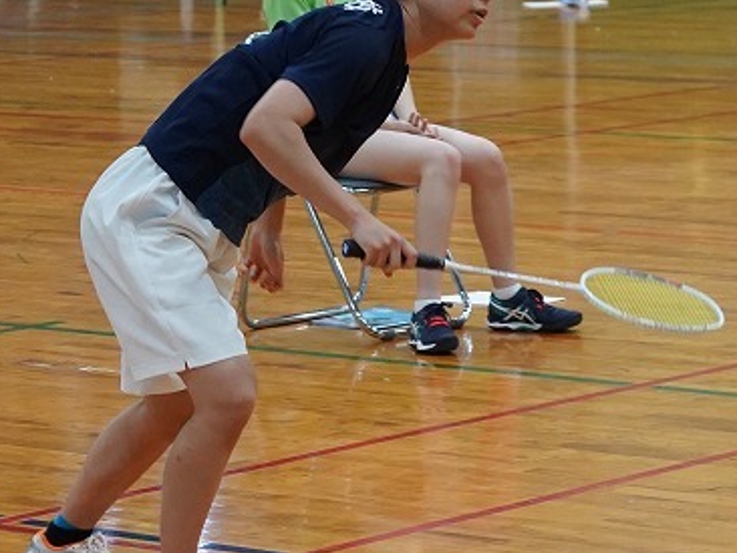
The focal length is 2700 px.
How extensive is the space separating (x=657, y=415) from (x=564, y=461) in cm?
51

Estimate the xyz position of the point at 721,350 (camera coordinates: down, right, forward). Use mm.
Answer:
(194, 916, 6968)

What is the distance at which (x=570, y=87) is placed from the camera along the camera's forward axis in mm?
12836

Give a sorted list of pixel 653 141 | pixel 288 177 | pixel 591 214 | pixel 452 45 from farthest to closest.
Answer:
pixel 452 45
pixel 653 141
pixel 591 214
pixel 288 177

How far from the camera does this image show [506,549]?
5142 mm

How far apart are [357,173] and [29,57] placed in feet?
25.9

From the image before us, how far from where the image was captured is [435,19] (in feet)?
15.0

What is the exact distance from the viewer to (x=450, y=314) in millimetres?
7302

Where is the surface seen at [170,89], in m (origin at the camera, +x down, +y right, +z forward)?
(-0.90, -0.95, 13.01)

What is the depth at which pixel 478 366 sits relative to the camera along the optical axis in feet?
22.7

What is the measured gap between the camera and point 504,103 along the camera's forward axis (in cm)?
1226

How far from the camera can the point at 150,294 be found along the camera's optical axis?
14.6 feet

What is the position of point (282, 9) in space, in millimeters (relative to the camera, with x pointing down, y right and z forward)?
(-739, -236, 7445)

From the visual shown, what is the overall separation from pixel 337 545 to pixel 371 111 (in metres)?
1.05

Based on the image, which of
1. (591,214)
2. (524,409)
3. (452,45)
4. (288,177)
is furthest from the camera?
(452,45)

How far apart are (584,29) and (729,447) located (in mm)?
9894

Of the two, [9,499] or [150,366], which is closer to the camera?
[150,366]

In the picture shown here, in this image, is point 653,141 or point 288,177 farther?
point 653,141

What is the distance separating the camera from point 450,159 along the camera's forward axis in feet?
23.3

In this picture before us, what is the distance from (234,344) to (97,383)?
2.29 m

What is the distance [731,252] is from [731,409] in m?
2.09

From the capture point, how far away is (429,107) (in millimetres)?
12142

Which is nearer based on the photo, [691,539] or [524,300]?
[691,539]
